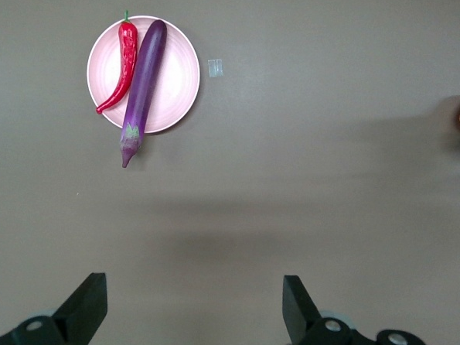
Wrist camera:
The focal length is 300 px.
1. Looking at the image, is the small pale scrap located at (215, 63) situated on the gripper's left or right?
The small pale scrap located at (215, 63)? right.
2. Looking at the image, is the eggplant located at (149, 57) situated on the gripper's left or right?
The eggplant located at (149, 57)? left.
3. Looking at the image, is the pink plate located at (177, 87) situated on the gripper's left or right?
The pink plate located at (177, 87)? left.
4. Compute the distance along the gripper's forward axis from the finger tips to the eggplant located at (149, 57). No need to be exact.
Around 35 centimeters forward.
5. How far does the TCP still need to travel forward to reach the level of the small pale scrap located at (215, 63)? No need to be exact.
About 39 centimeters.
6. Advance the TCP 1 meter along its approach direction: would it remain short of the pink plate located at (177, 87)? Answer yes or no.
No.
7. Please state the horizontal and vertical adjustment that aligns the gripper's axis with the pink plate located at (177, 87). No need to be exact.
Go 6 centimeters left and 17 centimeters up.
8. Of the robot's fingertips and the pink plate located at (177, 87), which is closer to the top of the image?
The pink plate located at (177, 87) is closer to the top edge than the robot's fingertips.
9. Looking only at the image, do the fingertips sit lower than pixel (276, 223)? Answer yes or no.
Yes.
